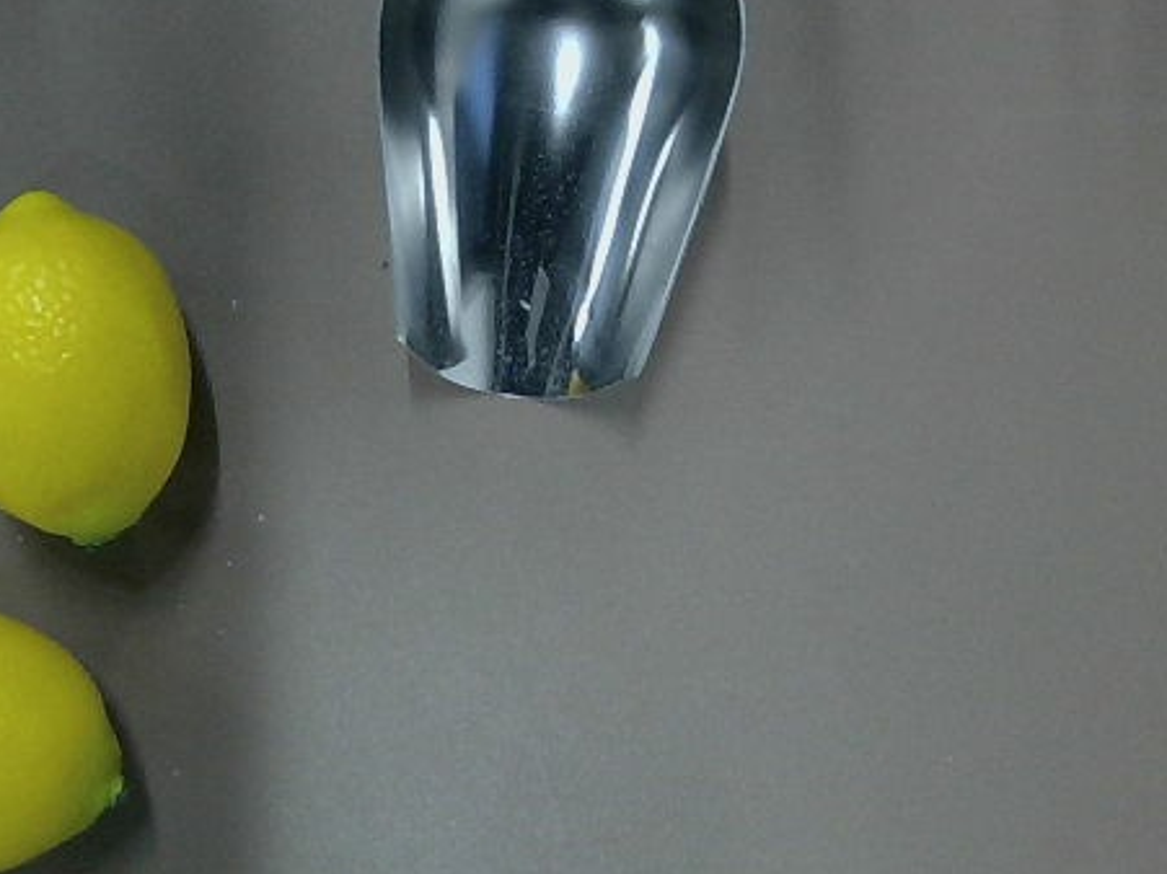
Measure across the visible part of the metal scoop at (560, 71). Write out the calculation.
Real size ≈ 9.6 cm
Endpoints: (381, 71), (738, 71)
Size in the image = 738 − 381 = 357 px
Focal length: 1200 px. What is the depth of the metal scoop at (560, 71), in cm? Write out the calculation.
Distance = focal length × real size / size in the image = 1200 × 9.6 / 357 = 32.3 cm
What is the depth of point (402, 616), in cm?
36.2
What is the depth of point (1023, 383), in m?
0.365
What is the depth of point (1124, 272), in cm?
36.5
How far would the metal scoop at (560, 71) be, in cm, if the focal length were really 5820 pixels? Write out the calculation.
Distance = focal length × real size / size in the image = 5820 × 9.6 / 357 = 156.5 cm
